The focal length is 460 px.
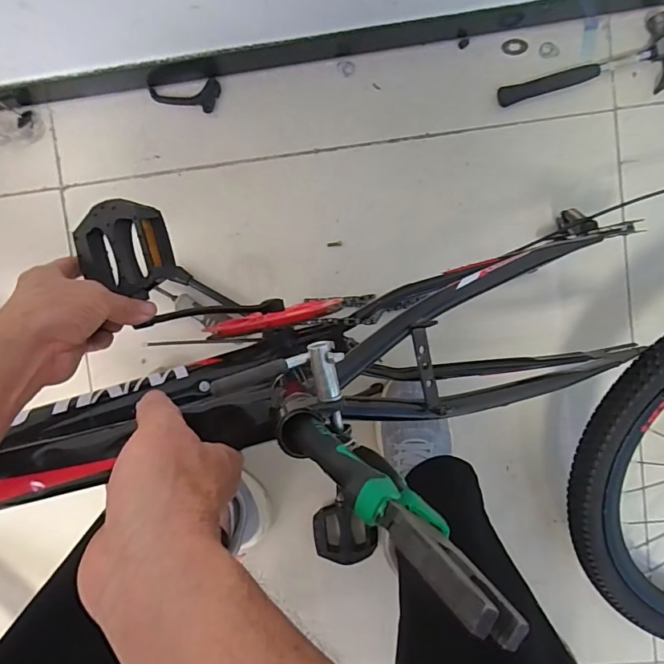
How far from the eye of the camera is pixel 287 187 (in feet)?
2.178

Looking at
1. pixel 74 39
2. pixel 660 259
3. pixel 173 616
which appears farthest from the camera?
pixel 660 259

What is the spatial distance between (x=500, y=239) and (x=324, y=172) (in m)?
0.263

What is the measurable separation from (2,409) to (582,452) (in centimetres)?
58.4

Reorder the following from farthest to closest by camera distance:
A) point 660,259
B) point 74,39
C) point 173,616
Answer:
point 660,259, point 74,39, point 173,616

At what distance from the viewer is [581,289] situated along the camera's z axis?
0.642 m

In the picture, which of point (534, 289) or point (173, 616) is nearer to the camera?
point (173, 616)

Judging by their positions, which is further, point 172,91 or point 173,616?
point 172,91

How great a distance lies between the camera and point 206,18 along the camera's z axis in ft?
1.779

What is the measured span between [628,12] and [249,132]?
51.9 cm

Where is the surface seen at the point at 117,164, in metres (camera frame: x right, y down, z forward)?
(-0.316, -0.246, 0.684)

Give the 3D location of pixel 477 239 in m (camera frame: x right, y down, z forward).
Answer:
(0.205, -0.130, 0.650)

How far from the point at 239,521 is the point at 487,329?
16.94 inches

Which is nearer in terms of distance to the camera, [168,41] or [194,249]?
[168,41]

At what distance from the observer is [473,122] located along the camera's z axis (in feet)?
2.064

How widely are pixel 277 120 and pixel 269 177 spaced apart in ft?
0.255

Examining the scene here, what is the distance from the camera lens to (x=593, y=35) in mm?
610

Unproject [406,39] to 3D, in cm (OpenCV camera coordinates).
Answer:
(10.0, -39.3, 62.3)

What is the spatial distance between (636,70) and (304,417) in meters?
0.662

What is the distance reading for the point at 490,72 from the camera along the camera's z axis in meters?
0.621

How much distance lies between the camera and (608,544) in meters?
0.581

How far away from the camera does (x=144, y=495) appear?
21.9 centimetres

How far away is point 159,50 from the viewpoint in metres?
0.591
